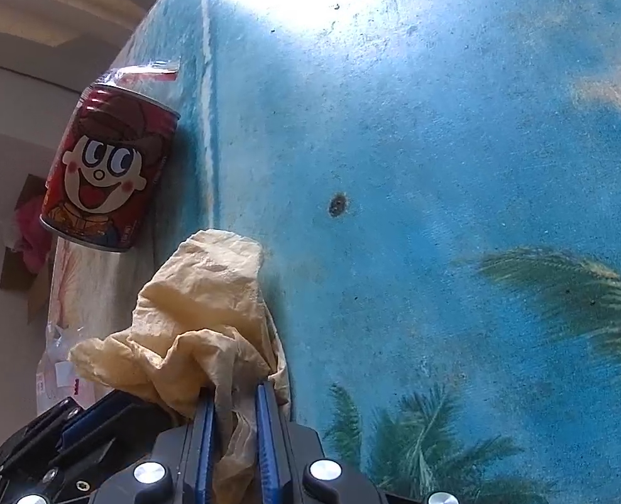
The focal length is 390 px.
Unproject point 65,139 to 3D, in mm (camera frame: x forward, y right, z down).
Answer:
(186, -137, -71)

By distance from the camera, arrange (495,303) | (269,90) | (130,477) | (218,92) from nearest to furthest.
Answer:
(130,477), (495,303), (269,90), (218,92)

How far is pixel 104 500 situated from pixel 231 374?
5.4cm

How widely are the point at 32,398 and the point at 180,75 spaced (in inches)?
60.05

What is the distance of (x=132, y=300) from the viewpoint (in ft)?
0.709

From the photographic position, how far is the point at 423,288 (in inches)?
3.97

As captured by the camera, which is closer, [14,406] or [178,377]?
[178,377]

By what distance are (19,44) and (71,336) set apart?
1.197 meters

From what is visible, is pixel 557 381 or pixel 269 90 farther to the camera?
pixel 269 90

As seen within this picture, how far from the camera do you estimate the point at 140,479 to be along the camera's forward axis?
0.214 ft

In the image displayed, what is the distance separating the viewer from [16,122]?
922 mm

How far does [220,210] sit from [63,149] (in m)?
0.108

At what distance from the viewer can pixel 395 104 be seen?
0.401ft

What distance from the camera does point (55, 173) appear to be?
0.185m

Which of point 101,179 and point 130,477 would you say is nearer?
point 130,477

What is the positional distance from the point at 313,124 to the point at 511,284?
0.096 m

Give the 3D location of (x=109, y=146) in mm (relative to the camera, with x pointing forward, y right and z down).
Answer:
(183, -105, -60)

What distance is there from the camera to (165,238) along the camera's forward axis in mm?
204

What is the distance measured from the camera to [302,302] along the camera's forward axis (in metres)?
0.127

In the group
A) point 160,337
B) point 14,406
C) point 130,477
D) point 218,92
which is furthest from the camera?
point 14,406

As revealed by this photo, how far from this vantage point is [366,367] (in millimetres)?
105

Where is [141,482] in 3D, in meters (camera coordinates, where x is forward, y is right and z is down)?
(0.064, -0.034, 0.048)

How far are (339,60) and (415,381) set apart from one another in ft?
0.405
